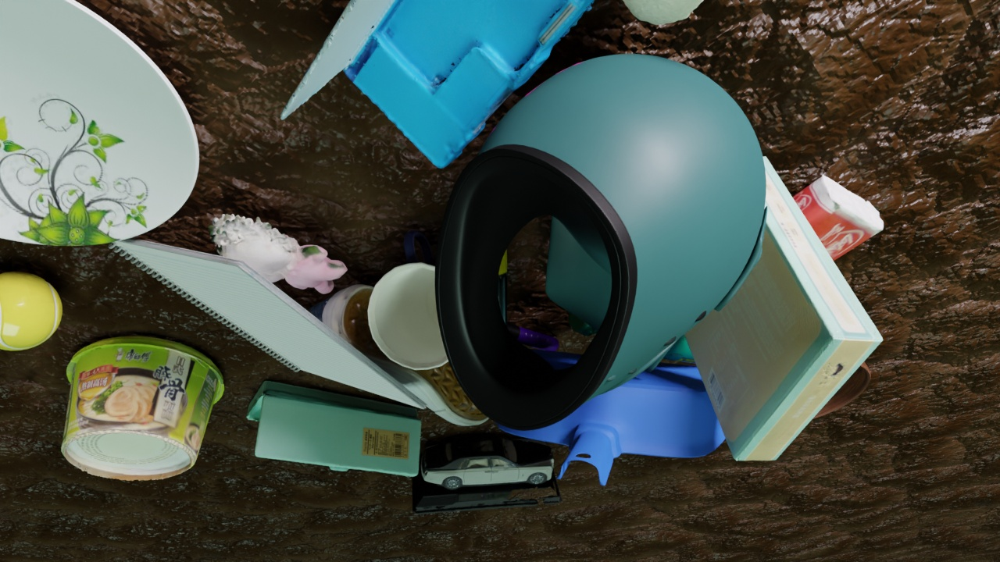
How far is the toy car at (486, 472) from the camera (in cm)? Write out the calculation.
Opposite edges: (412, 479), (554, 470)
Physical size: about 18.3 cm
Apparent size = sqrt((554 - 412)^2 + (479 - 470)^2) = 142 px
Focal length: about 720 px
Depth = focal length * physical size / apparent size = 720 * 18.3 / 142 = 92.8 cm
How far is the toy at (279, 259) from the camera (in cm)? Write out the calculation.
Opposite edges: (212, 220), (338, 278)
Physical size: about 11.4 cm
Apparent size = sqrt((338 - 212)^2 + (278 - 220)^2) = 139 px
Depth = focal length * physical size / apparent size = 720 * 11.4 / 139 = 59.1 cm
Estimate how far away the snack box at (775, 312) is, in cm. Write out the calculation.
Opposite edges: (767, 160), (735, 459)
Physical size: about 23.0 cm
Apparent size = sqrt((767 - 735)^2 + (459 - 160)^2) = 301 px
Depth = focal length * physical size / apparent size = 720 * 23.0 / 301 = 55.0 cm
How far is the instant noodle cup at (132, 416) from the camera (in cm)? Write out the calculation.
Opposite edges: (69, 391), (223, 391)
Physical size: about 15.2 cm
Apparent size = 223 - 69 = 154 px
Depth = focal length * physical size / apparent size = 720 * 15.2 / 154 = 71.1 cm
